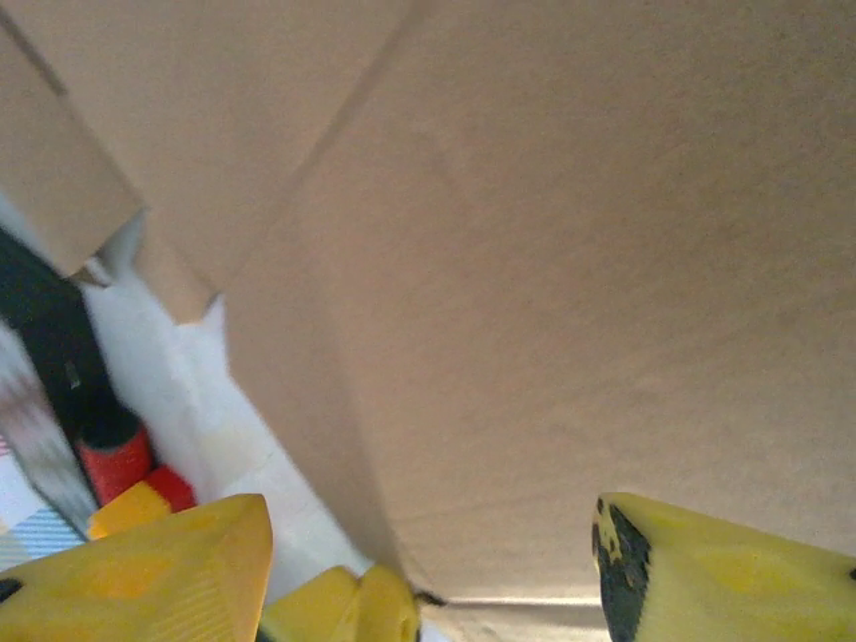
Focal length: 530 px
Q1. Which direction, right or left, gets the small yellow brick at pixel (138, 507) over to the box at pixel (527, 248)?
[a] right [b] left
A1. [a]

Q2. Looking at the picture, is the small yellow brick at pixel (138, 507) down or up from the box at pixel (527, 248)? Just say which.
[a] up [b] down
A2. [b]

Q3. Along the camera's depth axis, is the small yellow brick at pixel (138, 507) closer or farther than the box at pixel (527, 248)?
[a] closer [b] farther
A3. [b]

